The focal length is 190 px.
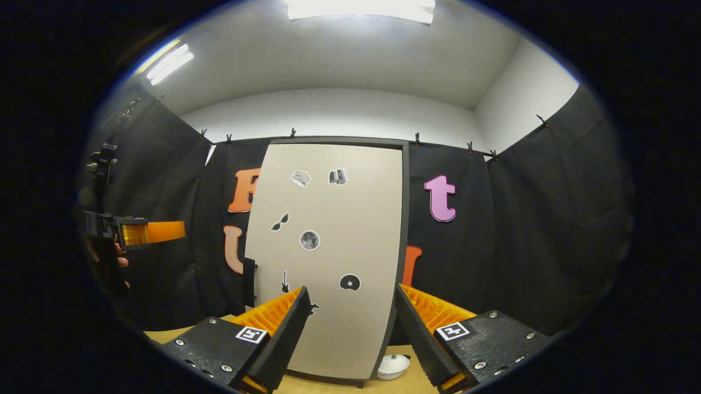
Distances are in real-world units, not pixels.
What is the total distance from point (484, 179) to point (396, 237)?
103.2cm

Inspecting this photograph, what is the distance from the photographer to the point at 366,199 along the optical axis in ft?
1.528

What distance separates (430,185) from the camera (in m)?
1.006

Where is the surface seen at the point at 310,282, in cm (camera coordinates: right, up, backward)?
(-10.0, -24.4, -40.6)

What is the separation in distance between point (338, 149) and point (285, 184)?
0.188 meters

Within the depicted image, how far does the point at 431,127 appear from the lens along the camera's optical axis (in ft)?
5.147

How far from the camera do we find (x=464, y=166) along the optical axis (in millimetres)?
1058

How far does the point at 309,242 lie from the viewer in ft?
1.439

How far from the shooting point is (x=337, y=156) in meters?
0.507

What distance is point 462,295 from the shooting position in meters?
0.750

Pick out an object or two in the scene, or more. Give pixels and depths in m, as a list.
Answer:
- shut beige cabinet door (331, 252): 0.429 m

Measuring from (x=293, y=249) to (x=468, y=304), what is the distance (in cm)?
103.4

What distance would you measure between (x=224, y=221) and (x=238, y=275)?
34.6cm

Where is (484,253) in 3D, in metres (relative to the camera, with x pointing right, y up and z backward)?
(0.800, -0.370, -0.835)

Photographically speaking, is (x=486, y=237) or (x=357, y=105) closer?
(x=486, y=237)

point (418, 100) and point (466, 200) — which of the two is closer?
point (466, 200)

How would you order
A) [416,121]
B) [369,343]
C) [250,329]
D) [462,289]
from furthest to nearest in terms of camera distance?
[416,121] > [462,289] > [369,343] > [250,329]

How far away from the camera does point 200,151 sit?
89.0 centimetres
